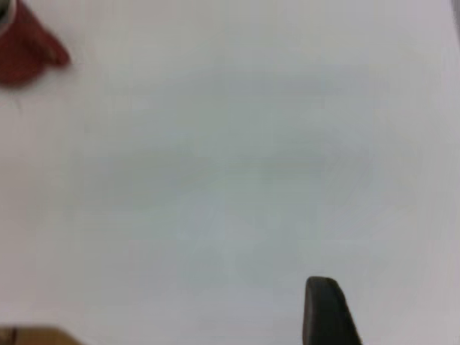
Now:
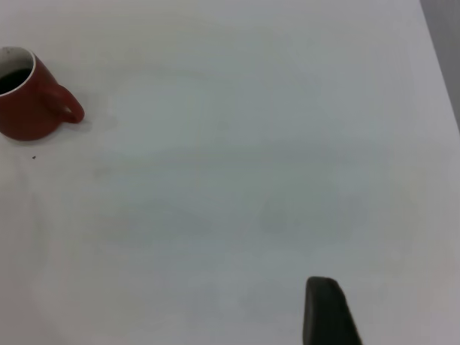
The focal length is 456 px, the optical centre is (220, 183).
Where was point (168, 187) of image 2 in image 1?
[160, 139]
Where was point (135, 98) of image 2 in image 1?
[125, 41]
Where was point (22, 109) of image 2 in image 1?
[3, 53]
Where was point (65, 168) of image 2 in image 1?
[51, 117]
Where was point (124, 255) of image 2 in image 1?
[115, 209]
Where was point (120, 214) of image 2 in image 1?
[111, 167]
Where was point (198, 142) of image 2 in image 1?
[192, 91]
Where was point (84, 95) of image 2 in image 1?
[70, 36]
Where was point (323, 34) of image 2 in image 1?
out of view
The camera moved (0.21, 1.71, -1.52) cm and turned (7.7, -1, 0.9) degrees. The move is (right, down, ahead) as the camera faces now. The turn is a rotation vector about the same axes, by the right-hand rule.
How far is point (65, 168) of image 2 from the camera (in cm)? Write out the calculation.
Match in image 1: (51, 117)
Lens distortion: small
Without the rotation = (51, 117) rotated by (-7.7, 1, -0.9) degrees = (61, 182)
Shift in y = 182 - 168 = 14 px
Pixels from centre = 182 - 183 = -1 px
Depth = (focal length * move down - pixels from centre * move ahead) / shift = (456 * 1.71 - (-1) * (-1.52)) / 14 = (779.76 - 1.52) / 14 = 778.24 / 14 = 55.6 cm
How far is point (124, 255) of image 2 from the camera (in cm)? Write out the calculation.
Match in image 1: (115, 209)
Lens distortion: small
Without the rotation = (115, 209) rotated by (-7.7, 1, -0.9) degrees = (123, 273)
Shift in y = 273 - 255 = 18 px
Pixels from centre = 273 - 183 = 90 px
Depth = (focal length * move down - pixels from centre * move ahead) / shift = (456 * 1.71 - 90 * (-1.52)) / 18 = (779.76 - (-136.8)) / 18 = 916.56 / 18 = 50.9 cm
